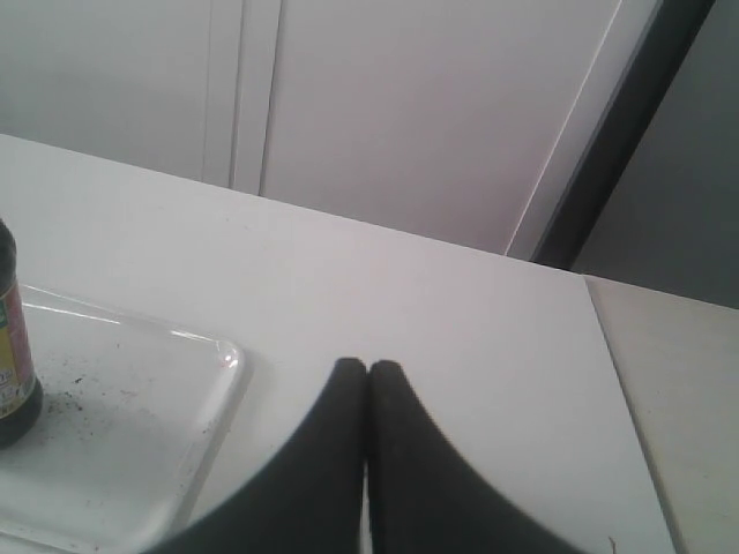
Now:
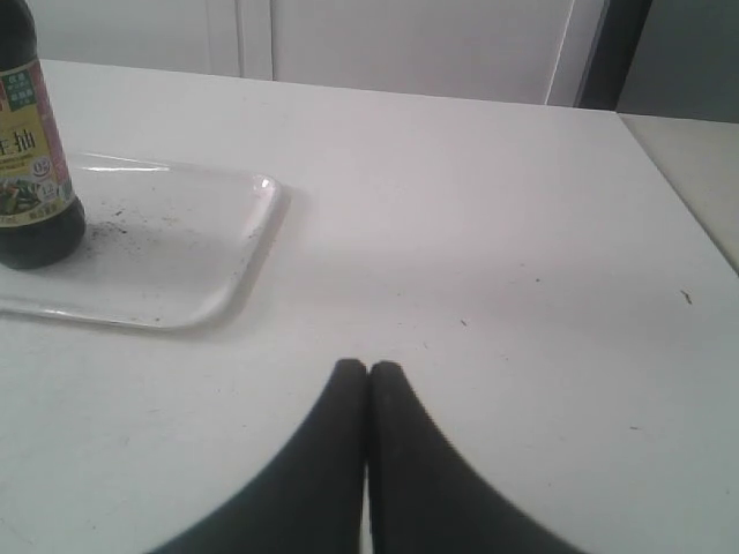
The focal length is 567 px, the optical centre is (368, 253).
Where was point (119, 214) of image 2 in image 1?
[79, 381]
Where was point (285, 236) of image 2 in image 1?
[241, 424]
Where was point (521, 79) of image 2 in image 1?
[506, 183]
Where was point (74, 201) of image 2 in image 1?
[33, 390]
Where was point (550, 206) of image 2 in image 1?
[504, 405]
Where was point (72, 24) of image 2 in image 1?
[69, 62]
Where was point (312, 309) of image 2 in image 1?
hidden
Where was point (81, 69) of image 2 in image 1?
[68, 160]
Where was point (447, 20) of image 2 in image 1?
[442, 120]
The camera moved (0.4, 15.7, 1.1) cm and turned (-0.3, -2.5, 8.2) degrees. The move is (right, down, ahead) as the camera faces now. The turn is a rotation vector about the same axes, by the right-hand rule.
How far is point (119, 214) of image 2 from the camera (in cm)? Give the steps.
Same point in image 1: (79, 381)
Lens distortion: small
With the camera's turn undone = (79, 381) rotated by (0.3, 2.5, -8.2) degrees = (130, 413)
Disparity in y = 413 - 214 = 199 px
Pixels from centre = 413 - 253 = 160 px
Depth = (focal length * move down - pixels from centre * move ahead) / disparity = (567 * 15.7 - 160 * 1.1) / 199 = (8901.9 - 176) / 199 = 8725.9 / 199 = 43.8 cm
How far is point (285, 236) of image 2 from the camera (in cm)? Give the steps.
Same point in image 1: (241, 424)
Lens distortion: small
With the camera's turn undone = (241, 424) rotated by (0.3, 2.5, -8.2) degrees = (292, 434)
Disparity in y = 434 - 236 = 198 px
Pixels from centre = 434 - 253 = 181 px
Depth = (focal length * move down - pixels from centre * move ahead) / disparity = (567 * 15.7 - 181 * 1.1) / 198 = (8901.9 - 199.1) / 198 = 8702.8 / 198 = 44.0 cm
